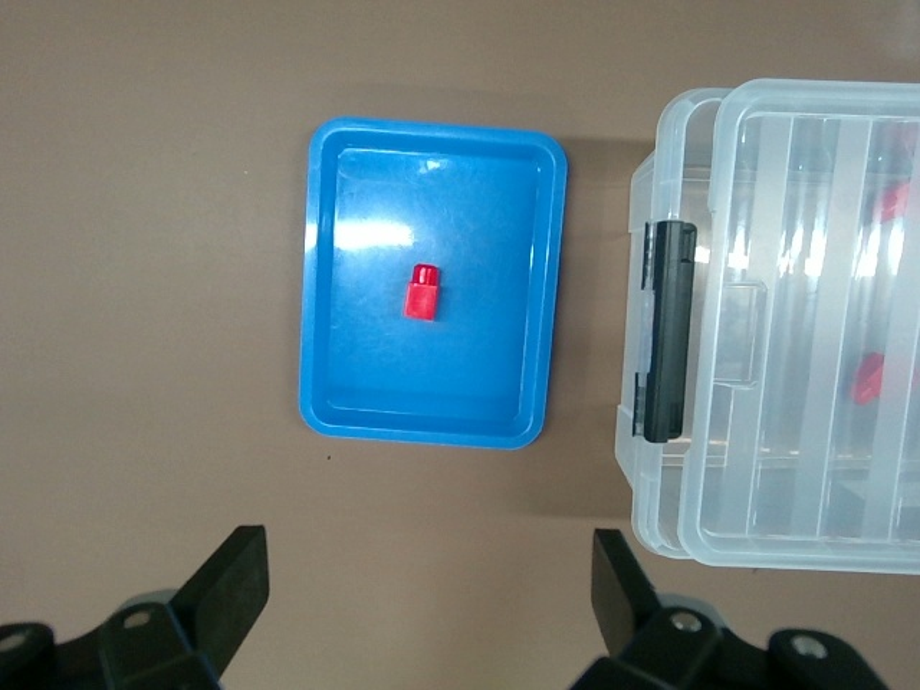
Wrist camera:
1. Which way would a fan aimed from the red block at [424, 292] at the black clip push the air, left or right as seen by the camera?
Right.
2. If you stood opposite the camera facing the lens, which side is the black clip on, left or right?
Left.
